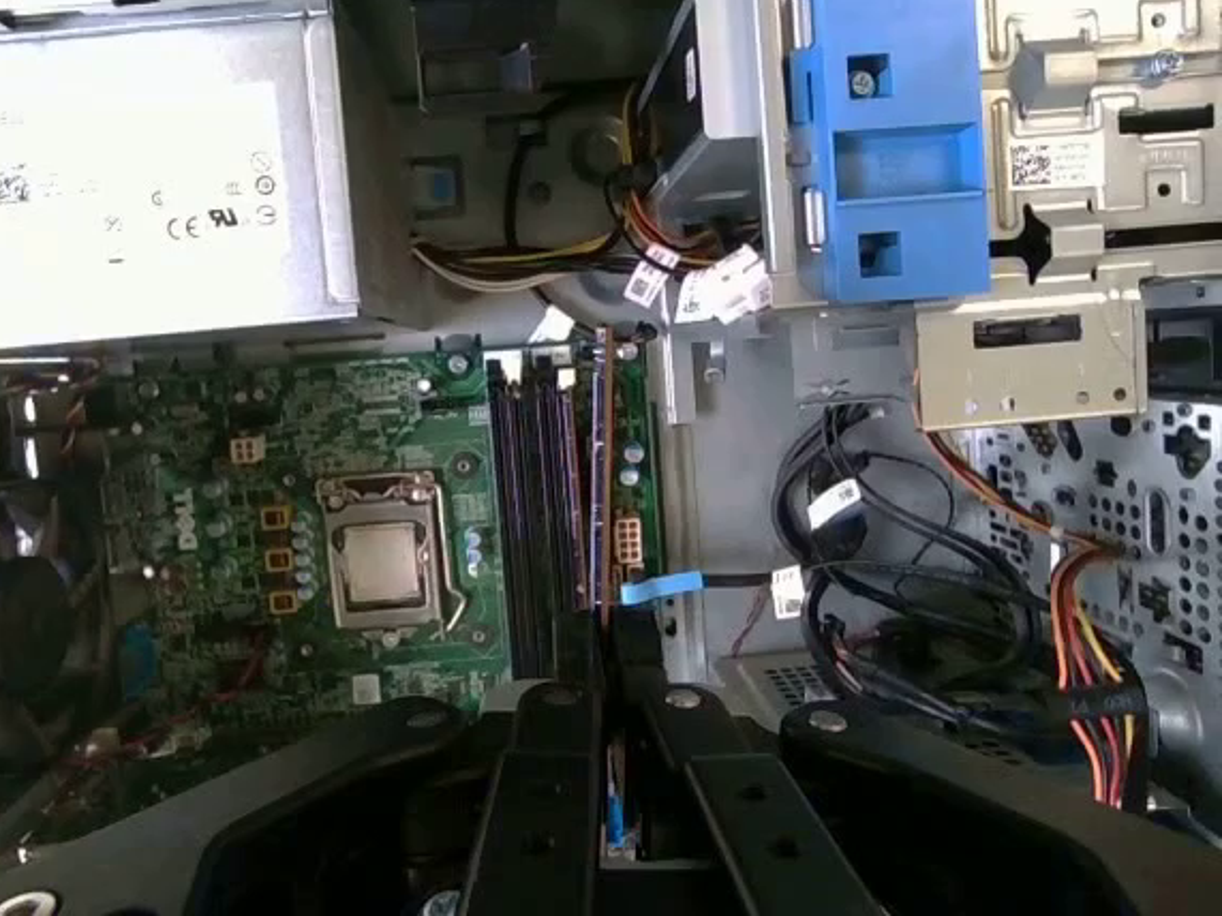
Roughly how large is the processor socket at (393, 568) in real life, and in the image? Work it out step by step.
Physical span ≈ 6.6 cm
Endpoints: (380, 474), (401, 626)
Span in pixels = √((401 - 380)² + (626 - 474)²) = 153 px
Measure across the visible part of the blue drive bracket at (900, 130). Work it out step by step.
Physical span ≈ 4.5 cm
Endpoints: (796, 136), (981, 126)
Span in pixels = √((981 - 796)² + (136 - 126)²) = 185 px
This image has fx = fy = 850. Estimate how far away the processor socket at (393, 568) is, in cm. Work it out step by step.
Distance from the camera = focal length · physical span / span in pixels = 850 · 6.6 / 153 = 36.7 cm
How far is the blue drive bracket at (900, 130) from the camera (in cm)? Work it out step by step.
Distance from the camera = focal length · physical span / span in pixels = 850 · 4.5 / 185 = 20.7 cm
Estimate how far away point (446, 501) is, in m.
0.365
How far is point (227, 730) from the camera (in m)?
0.369
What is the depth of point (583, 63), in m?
0.316
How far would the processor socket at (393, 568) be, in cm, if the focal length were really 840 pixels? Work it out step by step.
Distance from the camera = focal length · physical span / span in pixels = 840 · 6.6 / 153 = 36.2 cm
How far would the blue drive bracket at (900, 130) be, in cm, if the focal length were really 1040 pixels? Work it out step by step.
Distance from the camera = focal length · physical span / span in pixels = 1040 · 4.5 / 185 = 25.3 cm
